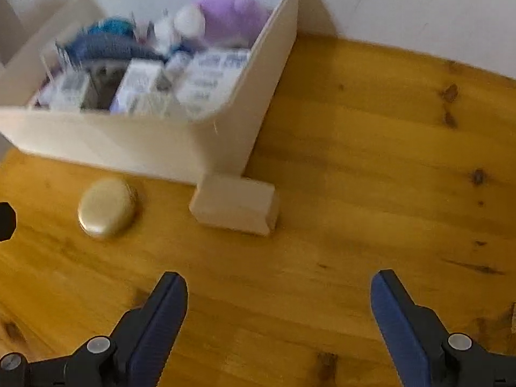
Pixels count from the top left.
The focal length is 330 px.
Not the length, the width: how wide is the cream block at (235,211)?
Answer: 38mm.
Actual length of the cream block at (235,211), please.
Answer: 58mm.
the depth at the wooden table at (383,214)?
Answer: 229mm.
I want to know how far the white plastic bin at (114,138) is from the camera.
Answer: 224mm.
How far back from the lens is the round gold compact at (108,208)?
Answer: 242mm.
